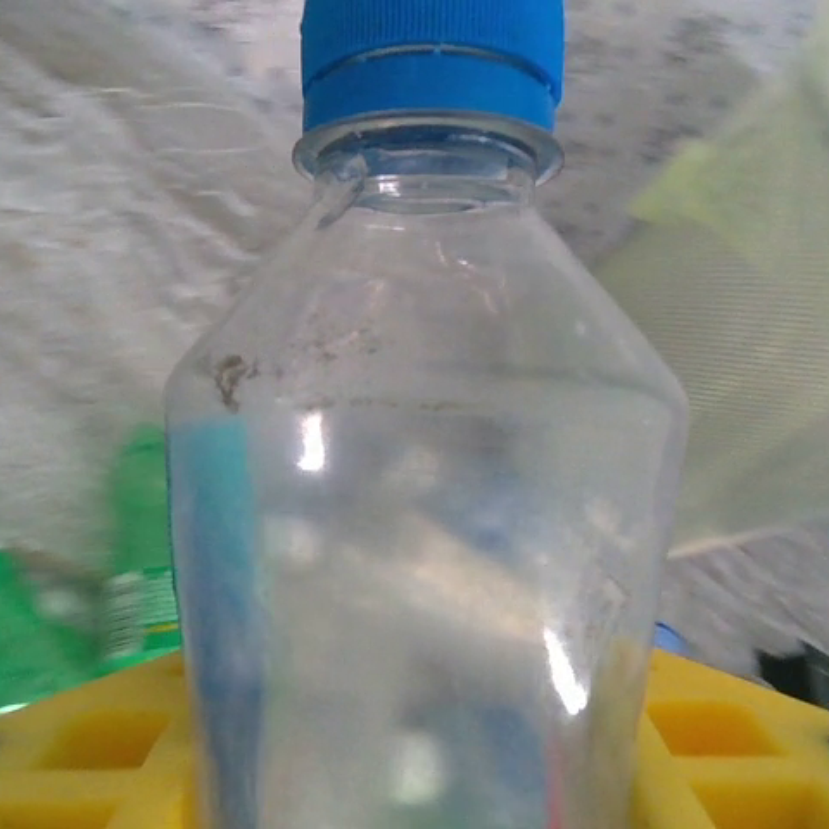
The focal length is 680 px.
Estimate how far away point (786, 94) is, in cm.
33.7
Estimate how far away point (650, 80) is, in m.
0.520
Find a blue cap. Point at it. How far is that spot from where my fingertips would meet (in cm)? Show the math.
Where the fingertips would meet: pixel (403, 670), depth: about 9.3 cm
Blue cap: pixel (375, 56), depth: about 7.2 cm
Ahead = object depth - fingertip depth = 7.2 - 9.3 = -2.1 cm
Right of the fingertips: about -0.3 cm
Down from the fingertips: about -7.3 cm
Distance = sqrt(ahead^2 + right^2 + down^2) = sqrt((-2.1)^2 + (-0.3)^2 + (-7.3)^2) = 7.6 cm
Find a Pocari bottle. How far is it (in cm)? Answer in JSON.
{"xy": [425, 432], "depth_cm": 6.1}
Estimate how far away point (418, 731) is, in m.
0.058
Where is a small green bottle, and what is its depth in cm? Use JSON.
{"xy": [140, 608], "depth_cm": 25.6}
